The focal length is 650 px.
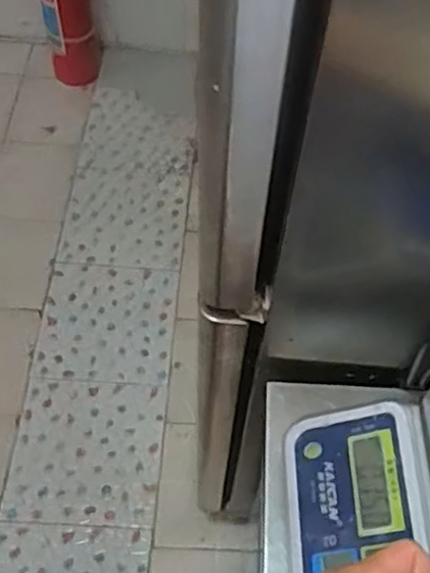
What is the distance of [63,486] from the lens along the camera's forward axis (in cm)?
127.9

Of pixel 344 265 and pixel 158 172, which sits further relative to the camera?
pixel 158 172

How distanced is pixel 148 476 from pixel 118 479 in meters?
0.058

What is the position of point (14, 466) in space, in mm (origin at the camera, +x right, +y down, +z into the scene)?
(-391, 353, 1299)

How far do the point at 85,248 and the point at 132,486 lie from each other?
57.1 cm

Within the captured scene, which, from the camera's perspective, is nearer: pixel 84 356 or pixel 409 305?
pixel 409 305

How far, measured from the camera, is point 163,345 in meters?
1.443

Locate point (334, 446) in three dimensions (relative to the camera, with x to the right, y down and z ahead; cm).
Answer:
(9.4, 12.7, 50.5)

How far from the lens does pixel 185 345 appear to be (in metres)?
1.442

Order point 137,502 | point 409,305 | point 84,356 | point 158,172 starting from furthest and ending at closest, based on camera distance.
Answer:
point 158,172 > point 84,356 > point 137,502 > point 409,305

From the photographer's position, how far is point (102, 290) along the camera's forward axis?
4.962ft

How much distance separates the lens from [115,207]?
63.62 inches

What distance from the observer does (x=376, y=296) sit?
0.568 meters

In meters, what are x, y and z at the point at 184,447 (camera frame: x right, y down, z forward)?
(-0.062, 0.329, 1.326)

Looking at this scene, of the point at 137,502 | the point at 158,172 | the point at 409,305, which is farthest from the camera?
the point at 158,172

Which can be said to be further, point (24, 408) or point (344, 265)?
point (24, 408)

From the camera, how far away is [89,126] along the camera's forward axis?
1738 mm

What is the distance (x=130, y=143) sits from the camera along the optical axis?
170.0cm

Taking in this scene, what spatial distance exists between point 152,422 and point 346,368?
0.817 m

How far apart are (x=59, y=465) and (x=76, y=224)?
56.8 cm

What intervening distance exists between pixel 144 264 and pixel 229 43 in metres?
1.227

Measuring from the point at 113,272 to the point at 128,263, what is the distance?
4.0 centimetres

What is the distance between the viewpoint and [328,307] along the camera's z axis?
583 millimetres
